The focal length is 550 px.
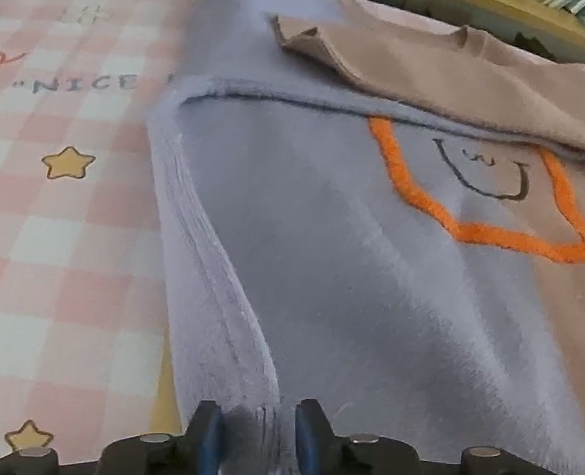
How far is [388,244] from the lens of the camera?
23.2 cm

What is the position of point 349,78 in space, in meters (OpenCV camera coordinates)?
(0.035, -0.096, 0.321)

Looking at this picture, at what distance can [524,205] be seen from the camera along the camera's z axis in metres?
0.298

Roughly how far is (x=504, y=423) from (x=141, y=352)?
0.133 meters

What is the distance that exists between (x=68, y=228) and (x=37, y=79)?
131 mm

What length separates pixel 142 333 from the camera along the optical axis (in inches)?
7.52

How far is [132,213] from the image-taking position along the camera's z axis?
23.3 cm

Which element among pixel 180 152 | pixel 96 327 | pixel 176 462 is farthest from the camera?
pixel 180 152

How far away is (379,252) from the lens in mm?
226

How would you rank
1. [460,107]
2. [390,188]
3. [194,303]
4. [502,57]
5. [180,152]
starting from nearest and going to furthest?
[194,303] → [180,152] → [390,188] → [460,107] → [502,57]

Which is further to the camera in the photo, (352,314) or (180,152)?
(180,152)

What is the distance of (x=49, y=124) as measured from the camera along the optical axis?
26.5 cm

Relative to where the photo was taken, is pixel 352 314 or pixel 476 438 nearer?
pixel 476 438

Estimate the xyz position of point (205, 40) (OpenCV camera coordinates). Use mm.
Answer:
(-52, -123, 324)

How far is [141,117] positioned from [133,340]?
0.468 ft

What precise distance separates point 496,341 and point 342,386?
7.5 centimetres

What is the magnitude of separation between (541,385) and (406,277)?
72 millimetres

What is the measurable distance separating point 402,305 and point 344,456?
0.115m

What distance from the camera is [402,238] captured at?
0.242 metres

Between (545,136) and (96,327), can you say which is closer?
(96,327)

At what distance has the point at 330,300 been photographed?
20.6 centimetres

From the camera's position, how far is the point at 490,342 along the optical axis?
21.0 cm

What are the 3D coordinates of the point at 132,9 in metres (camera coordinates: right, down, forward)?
(-0.120, -0.177, 0.385)
